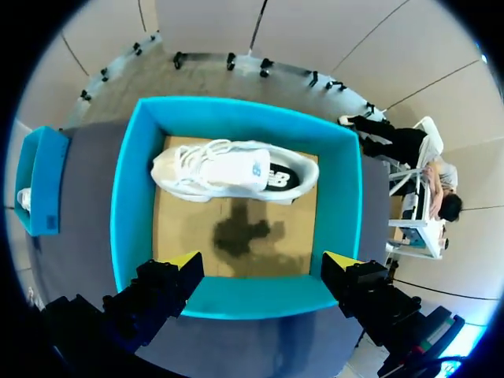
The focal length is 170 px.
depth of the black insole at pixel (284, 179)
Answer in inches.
12.1
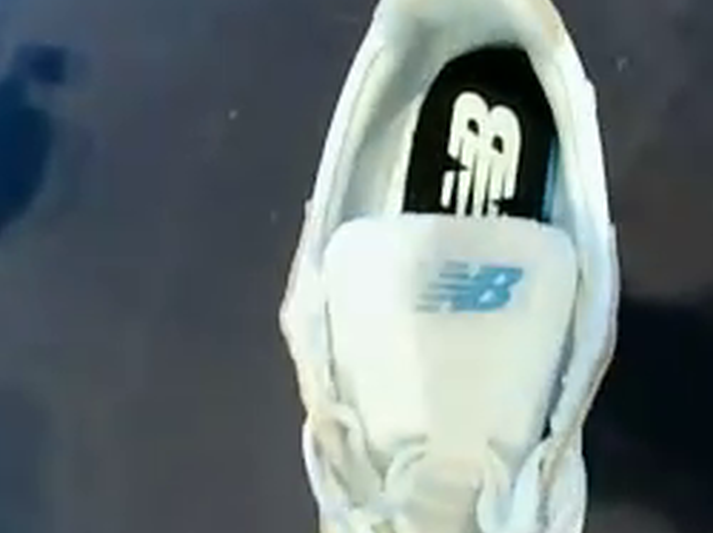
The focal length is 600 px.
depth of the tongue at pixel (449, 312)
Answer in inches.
6.7
